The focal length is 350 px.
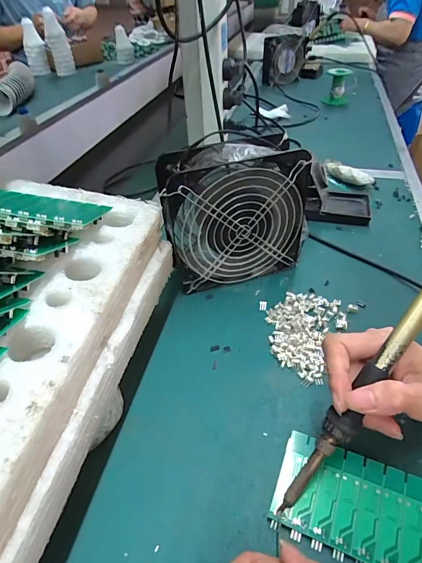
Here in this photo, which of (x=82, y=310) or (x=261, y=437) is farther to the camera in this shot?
(x=261, y=437)

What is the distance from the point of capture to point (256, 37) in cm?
151.6

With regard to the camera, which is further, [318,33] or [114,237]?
[318,33]

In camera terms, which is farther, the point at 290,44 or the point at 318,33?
the point at 318,33

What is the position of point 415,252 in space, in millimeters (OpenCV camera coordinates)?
(267, -37, 451)

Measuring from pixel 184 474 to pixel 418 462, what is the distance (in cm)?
18.1

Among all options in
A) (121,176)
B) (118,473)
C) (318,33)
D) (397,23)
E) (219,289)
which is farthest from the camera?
(397,23)

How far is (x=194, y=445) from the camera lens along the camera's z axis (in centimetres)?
27.8

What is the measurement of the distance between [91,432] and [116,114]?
0.667m

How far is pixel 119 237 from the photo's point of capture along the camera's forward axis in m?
0.291

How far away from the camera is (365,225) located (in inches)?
19.55

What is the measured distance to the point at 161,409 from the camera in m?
0.300

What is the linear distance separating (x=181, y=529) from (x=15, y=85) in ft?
3.817

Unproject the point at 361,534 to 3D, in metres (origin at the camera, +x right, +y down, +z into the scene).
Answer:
(0.099, 0.167, 0.224)

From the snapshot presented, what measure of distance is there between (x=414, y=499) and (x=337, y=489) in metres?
0.051

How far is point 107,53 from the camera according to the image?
1519 millimetres

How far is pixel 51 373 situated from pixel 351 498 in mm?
217

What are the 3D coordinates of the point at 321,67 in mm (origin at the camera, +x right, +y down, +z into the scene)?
(368, -710, 1172)

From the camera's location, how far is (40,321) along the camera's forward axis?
22.8 cm

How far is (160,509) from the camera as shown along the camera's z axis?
9.71 inches

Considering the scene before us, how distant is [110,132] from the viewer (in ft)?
2.420

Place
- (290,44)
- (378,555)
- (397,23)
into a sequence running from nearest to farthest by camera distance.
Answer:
1. (378,555)
2. (290,44)
3. (397,23)

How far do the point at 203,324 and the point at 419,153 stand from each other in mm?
1594
